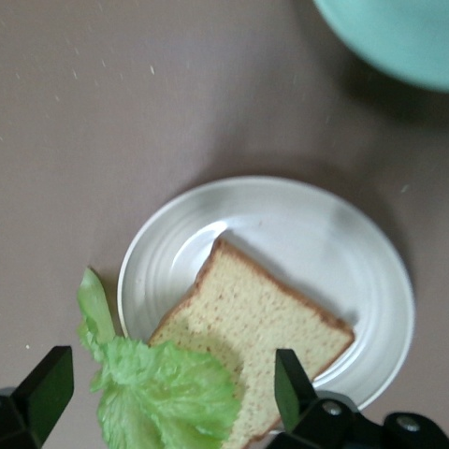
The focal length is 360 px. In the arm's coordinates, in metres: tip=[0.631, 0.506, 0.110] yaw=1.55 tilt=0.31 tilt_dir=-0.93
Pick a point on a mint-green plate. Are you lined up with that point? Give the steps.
Mint-green plate: at (433, 44)
Spot straight below the gripper: (216, 276)
Error right in the image ≈ 0.112 m
Error up in the image ≈ 0.139 m
Image right, in the arm's axes = (cos(yaw), sin(yaw)) = (cos(1.55), sin(1.55)) = (0.021, 1.000)
Image up, in the arm's axes = (-sin(yaw), cos(yaw)) = (-1.000, 0.021)
Move = error right * image right + error up * image up = 0.112 * (0.021, 1.000) + 0.139 * (-1.000, 0.021) = (-0.137, 0.115) m
New position = tip + move = (0.631, 0.506) + (-0.137, 0.115) = (0.494, 0.621) m
Length of the move = sqrt((-0.137)^2 + 0.115^2) = 0.179 m
Lined up (within 0.02 m)? 0.179 >= 0.02, so no
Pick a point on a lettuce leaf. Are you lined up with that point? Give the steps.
Lettuce leaf: at (166, 395)
Spot straight below the gripper: (216, 276)
Error right in the image ≈ -0.029 m
Error up in the image ≈ -0.080 m
Image right, in the arm's axes = (cos(yaw), sin(yaw)) = (cos(1.55), sin(1.55)) = (0.021, 1.000)
Image up, in the arm's axes = (-sin(yaw), cos(yaw)) = (-1.000, 0.021)
Move = error right * image right + error up * image up = -0.029 * (0.021, 1.000) + (-0.080) * (-1.000, 0.021) = (0.079, -0.031) m
New position = tip + move = (0.631, 0.506) + (0.079, -0.031) = (0.710, 0.475) m
Length of the move = sqrt(0.079^2 + (-0.031)^2) = 0.085 m
Lined up (within 0.02 m)? 0.085 >= 0.02, so no
